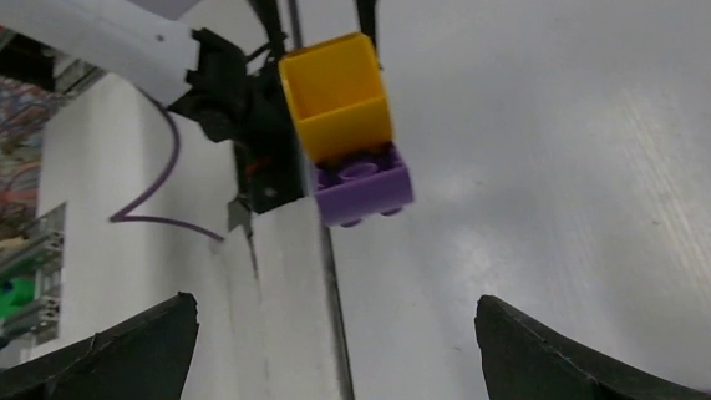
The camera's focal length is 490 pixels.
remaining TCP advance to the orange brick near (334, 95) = 6.9 centimetres
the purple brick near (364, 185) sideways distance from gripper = 0.9 centimetres right
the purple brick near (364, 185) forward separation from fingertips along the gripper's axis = 3.4 centimetres
